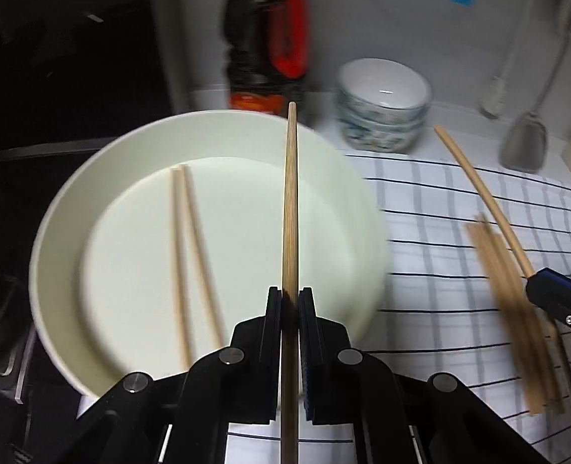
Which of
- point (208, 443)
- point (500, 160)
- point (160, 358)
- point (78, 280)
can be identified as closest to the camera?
point (208, 443)

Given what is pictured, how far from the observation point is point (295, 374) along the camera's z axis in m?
0.111

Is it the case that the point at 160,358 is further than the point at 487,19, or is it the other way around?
the point at 487,19

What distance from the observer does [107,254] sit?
26.1 centimetres

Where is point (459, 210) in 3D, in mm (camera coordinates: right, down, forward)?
(212, -24, 333)

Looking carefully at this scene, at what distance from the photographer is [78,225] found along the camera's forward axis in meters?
0.255

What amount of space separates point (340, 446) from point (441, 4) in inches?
19.67

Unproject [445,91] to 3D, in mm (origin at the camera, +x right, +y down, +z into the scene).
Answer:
(248, -215, 394)

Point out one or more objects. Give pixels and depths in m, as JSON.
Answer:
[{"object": "brush", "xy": [494, 94], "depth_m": 0.363}, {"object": "single wooden chopstick", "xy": [291, 194], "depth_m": 0.162}, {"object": "metal spatula", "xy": [524, 140], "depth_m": 0.338}, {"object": "white bowl", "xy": [58, 235], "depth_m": 0.226}, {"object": "dark sauce bottle", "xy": [267, 33], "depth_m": 0.266}]

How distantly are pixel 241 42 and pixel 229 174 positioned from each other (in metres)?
0.142

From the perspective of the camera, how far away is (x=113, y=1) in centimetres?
22.7

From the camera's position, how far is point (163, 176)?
318mm

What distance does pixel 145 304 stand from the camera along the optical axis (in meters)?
0.236

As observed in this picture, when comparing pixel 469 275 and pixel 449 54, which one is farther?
pixel 449 54

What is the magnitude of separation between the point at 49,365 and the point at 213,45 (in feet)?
1.429

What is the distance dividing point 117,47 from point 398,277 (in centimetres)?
40.5

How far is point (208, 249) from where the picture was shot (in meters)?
0.269

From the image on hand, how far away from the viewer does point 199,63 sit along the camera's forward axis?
0.384 m
